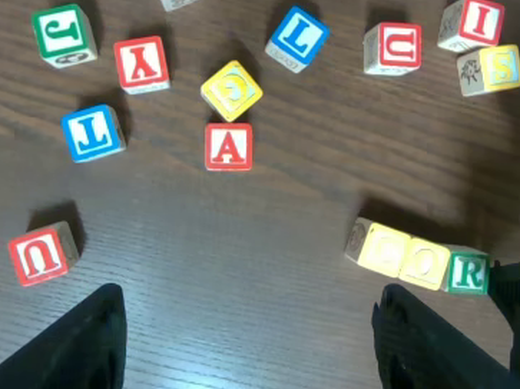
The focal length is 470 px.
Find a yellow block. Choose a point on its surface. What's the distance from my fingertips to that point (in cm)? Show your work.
Where the fingertips would meet: at (242, 310), depth ~ 9.5 cm
Yellow block: at (232, 93), depth ~ 30.4 cm
Ahead = object depth - fingertip depth = 30.4 - 9.5 = 20.9 cm
Right of the fingertips ~ -0.8 cm
Down from the fingertips ~ -6.8 cm
Straight-line distance = sqrt(ahead**2 + right**2 + down**2) = sqrt(20.9**2 + (-0.8)**2 + (-6.8)**2) = 22.0 cm
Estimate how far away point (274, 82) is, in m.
0.337
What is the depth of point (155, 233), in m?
0.326
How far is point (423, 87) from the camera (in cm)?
34.9
